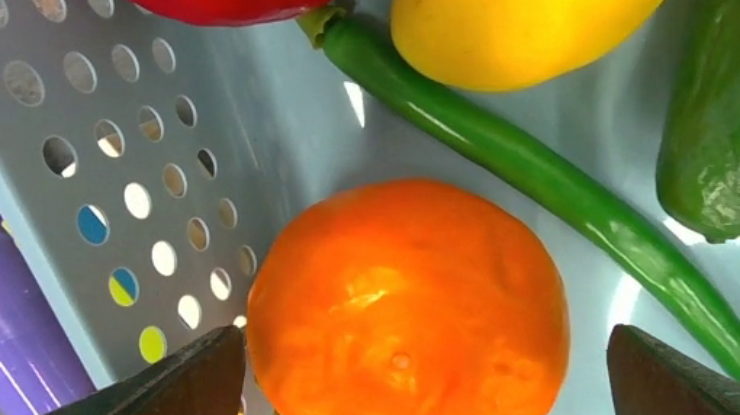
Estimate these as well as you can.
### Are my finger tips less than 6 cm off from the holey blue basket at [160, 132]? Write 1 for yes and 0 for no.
0

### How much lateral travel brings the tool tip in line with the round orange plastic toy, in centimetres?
0.4 cm left

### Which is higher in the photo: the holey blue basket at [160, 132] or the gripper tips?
the holey blue basket at [160, 132]

